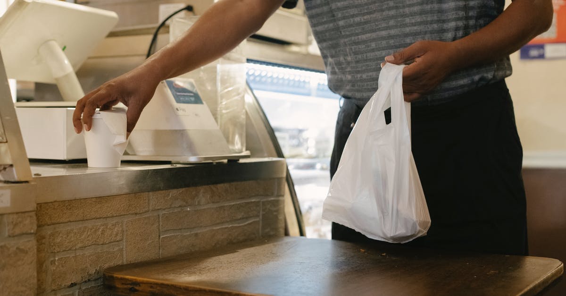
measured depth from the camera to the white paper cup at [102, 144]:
1.86 m
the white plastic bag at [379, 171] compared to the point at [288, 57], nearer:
the white plastic bag at [379, 171]
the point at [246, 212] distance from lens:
2.16 m
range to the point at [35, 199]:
1.61 m
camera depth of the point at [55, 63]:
2.24 m
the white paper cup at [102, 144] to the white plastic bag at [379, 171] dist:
0.58 m
